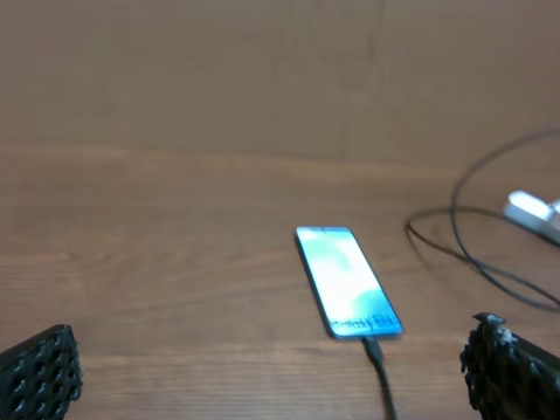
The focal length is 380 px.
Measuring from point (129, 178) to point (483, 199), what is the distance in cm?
56.5

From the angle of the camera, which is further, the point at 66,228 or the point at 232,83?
the point at 232,83

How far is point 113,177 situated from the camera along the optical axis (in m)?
0.511

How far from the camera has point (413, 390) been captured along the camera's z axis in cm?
32.8

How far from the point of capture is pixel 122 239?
413mm

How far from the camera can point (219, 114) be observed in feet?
1.961

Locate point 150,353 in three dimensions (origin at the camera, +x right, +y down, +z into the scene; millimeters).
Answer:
(-108, 119, 308)

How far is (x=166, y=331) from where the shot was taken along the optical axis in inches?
12.94

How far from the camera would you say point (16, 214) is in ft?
1.358

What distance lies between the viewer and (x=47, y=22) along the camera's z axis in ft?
1.566

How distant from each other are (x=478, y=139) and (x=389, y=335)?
1.726 ft

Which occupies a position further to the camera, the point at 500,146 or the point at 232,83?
the point at 500,146

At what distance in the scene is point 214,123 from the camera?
60.5 cm

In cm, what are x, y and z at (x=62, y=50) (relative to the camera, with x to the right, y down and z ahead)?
(-29.5, -21.6, 49.8)

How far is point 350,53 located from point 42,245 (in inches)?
19.59

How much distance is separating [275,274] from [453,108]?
0.484m

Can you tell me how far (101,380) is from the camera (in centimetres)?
28.2

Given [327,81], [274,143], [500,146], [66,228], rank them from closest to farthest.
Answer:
[66,228]
[327,81]
[274,143]
[500,146]

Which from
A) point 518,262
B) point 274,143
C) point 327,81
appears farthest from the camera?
point 274,143

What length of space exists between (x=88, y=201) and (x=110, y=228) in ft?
0.205

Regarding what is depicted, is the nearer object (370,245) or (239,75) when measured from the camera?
(370,245)

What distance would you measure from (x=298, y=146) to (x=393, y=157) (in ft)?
0.616

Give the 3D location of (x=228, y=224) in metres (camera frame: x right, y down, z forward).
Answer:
(-0.064, 0.017, 0.470)
